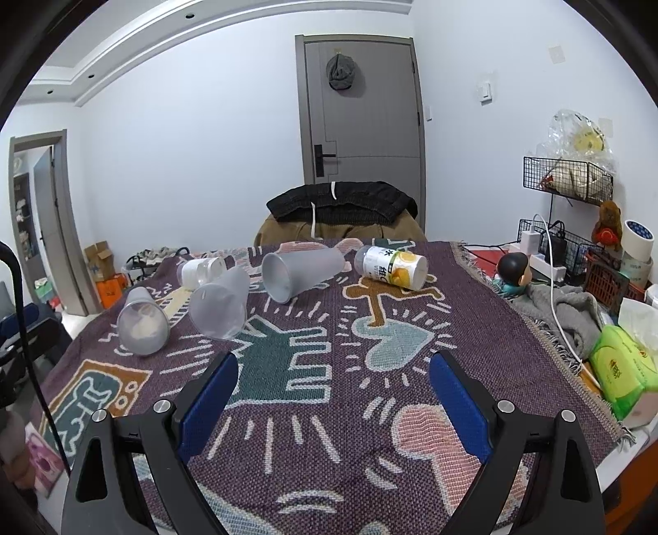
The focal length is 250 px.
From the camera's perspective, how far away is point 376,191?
73.9cm

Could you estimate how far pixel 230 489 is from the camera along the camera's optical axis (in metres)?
0.142

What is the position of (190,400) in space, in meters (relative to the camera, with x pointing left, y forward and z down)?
(0.050, 0.071, 0.041)

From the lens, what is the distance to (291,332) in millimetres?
344

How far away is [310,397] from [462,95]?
56.33 inches

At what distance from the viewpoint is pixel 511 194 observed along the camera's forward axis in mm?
770

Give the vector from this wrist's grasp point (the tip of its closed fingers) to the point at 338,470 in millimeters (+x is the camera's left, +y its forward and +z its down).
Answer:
(-4, 35, 115)

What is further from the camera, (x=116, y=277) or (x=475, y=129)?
(x=116, y=277)

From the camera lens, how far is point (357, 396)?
0.771 ft

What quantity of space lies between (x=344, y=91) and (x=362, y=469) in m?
1.905

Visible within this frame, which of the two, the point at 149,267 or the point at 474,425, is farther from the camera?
the point at 149,267

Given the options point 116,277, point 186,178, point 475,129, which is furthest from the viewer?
point 116,277

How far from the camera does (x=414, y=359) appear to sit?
10.91 inches

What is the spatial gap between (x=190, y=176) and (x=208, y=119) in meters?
0.461

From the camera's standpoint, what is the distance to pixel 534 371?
0.215m

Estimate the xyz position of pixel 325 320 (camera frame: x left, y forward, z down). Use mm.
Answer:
(11, 367, 55)

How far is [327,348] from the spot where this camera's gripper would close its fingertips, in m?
0.185

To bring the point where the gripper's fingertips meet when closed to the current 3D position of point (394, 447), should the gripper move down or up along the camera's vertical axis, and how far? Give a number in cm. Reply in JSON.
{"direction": "down", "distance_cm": 10.3}

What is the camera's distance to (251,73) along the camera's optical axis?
4.209ft

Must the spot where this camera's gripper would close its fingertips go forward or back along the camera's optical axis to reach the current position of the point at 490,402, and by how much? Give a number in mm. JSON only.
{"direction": "back", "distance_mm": 61}

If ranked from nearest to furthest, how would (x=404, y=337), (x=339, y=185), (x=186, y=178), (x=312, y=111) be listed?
(x=404, y=337), (x=339, y=185), (x=312, y=111), (x=186, y=178)

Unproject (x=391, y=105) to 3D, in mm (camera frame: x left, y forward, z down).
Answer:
(-410, 1427, -1242)

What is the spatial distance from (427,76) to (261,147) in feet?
4.133

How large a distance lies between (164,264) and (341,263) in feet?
1.573

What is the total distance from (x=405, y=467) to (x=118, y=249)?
8.954 feet

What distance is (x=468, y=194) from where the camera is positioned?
111.5 centimetres

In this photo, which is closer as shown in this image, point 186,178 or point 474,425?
point 474,425
